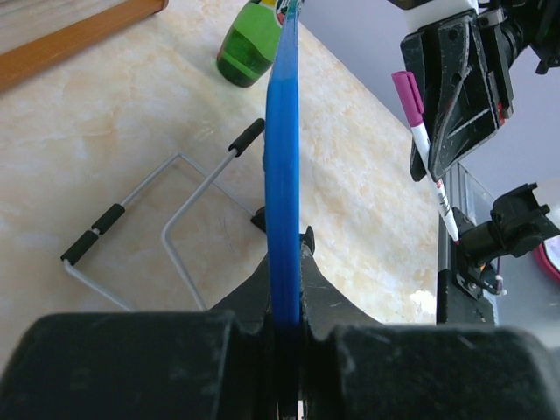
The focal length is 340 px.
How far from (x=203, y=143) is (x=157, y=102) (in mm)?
63

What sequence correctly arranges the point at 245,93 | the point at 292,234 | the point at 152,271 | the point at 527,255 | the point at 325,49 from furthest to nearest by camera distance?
1. the point at 527,255
2. the point at 325,49
3. the point at 245,93
4. the point at 152,271
5. the point at 292,234

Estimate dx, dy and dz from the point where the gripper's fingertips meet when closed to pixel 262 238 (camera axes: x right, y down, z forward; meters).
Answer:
(-0.024, 0.010, 0.208)

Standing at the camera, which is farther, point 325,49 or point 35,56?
point 325,49

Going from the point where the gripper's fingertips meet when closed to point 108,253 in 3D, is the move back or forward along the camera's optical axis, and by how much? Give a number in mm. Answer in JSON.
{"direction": "forward", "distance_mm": 111}

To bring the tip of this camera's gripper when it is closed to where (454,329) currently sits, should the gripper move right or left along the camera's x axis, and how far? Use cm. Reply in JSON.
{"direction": "right", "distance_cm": 1.6}

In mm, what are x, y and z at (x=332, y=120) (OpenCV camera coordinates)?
(81, -151, 573)

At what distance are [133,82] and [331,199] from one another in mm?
273

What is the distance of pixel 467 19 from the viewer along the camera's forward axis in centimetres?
25.2

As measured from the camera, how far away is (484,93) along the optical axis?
27.8cm

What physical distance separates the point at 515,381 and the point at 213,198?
0.33 m

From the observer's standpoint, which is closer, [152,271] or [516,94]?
[152,271]

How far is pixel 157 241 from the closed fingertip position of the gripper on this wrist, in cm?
17.7

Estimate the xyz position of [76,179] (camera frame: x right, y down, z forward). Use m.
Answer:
(-0.167, -0.025, 0.273)

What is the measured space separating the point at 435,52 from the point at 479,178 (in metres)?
0.67

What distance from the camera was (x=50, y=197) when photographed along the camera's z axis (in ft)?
0.84

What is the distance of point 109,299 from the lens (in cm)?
24.5

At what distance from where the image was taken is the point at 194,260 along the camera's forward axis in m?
0.30

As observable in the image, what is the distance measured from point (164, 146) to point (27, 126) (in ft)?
0.36

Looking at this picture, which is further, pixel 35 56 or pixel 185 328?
pixel 35 56

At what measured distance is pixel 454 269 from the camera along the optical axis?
55.1cm

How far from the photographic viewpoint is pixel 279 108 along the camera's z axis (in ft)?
0.20

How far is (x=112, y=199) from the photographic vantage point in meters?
0.28

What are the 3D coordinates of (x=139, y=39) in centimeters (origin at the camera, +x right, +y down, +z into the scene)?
(-16.8, -19.8, 39.3)

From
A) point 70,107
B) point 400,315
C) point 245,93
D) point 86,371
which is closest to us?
point 86,371

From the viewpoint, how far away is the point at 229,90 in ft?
1.47

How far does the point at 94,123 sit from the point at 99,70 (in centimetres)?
7.0
